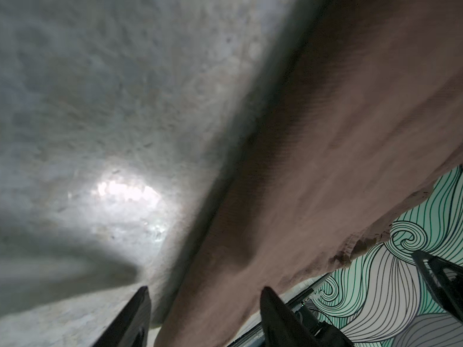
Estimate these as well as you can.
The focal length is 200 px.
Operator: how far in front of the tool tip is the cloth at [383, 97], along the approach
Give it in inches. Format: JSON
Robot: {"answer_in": 0.7}
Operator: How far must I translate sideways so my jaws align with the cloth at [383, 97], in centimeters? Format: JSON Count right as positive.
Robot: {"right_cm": 6.8}
